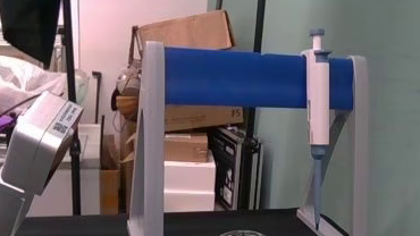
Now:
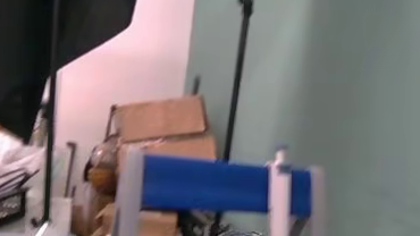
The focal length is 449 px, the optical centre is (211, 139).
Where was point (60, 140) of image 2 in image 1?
[83, 65]
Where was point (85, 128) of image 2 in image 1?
[109, 57]
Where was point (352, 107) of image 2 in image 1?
[392, 0]
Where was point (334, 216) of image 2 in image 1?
[373, 121]
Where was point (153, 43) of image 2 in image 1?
out of view
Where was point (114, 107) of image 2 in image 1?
[135, 28]
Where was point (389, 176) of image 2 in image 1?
out of view
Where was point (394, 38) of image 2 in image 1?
out of view
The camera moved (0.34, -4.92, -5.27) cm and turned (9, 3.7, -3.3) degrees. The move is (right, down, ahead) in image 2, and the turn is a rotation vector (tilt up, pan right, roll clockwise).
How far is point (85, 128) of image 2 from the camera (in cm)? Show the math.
Match in image 1: (109, 57)
Lens distortion: small
Corrected for the turn = (109, 57) rotated by (-9, -3.7, 3.3) degrees = (83, 121)
Shift in y = 121 - 128 = -7 px, too small to triangulate
Estimated depth ≈ 267.2 cm
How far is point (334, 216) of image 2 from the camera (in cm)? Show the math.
Match in image 1: (373, 121)
Lens distortion: small
Corrected for the turn = (373, 121) rotated by (-9, -3.7, 3.3) degrees = (341, 200)
Shift in y = 200 - 216 = -16 px
Pixels from centre = 200 - 139 = 61 px
Depth = (focal length · move down - pixels from centre · move ahead) / shift = (449 · (-4.92) - 61 · (-5.27)) / (-16) = (-2209.08 - (-321.47)) / (-16) = -1887.61 / (-16) = 118.0 cm
